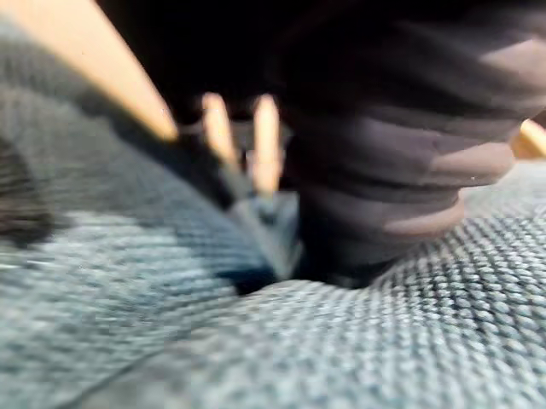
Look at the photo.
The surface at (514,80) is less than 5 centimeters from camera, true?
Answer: No
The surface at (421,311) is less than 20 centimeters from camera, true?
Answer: Yes
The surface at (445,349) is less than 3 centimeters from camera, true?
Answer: No
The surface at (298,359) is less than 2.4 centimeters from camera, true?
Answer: No
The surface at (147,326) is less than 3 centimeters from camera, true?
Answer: No
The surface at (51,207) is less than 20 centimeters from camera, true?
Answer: Yes
